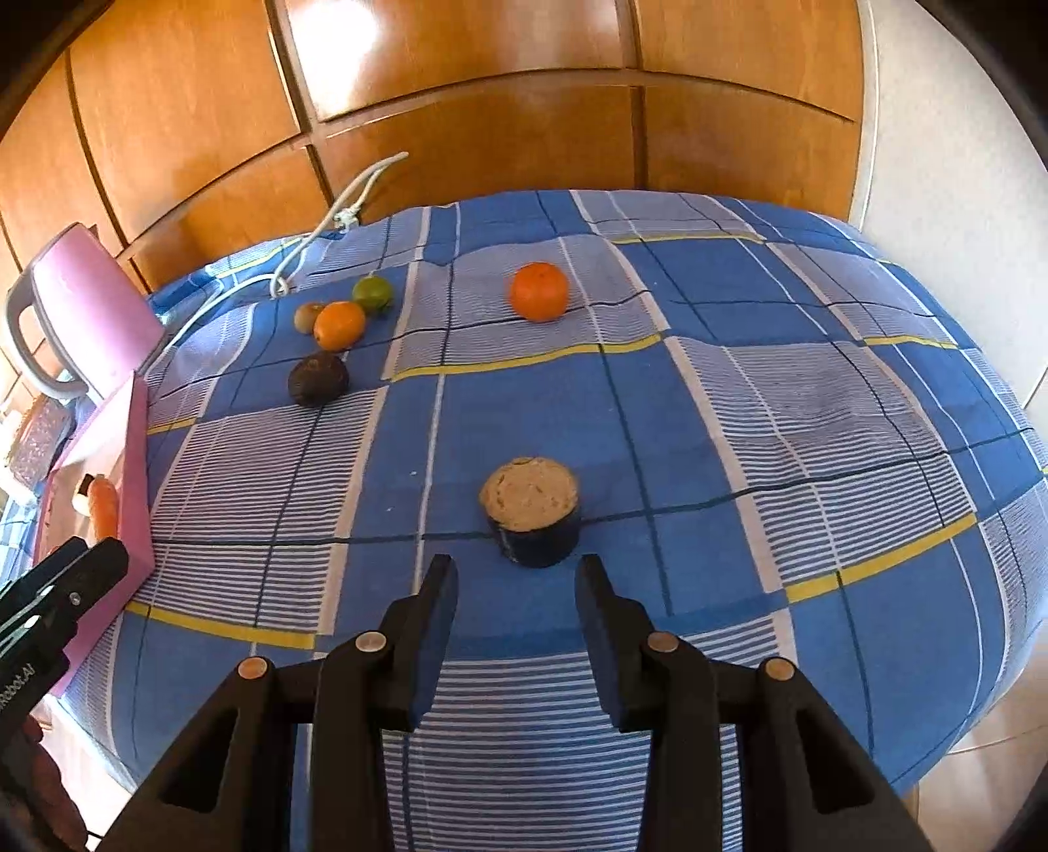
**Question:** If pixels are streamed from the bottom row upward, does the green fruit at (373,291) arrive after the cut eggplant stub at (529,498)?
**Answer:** Yes.

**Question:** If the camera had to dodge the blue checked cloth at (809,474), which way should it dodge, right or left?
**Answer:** Left.

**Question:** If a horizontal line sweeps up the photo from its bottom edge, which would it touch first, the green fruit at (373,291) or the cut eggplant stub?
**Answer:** The cut eggplant stub.

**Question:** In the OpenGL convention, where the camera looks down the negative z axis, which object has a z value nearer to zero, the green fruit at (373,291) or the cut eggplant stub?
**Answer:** The cut eggplant stub.

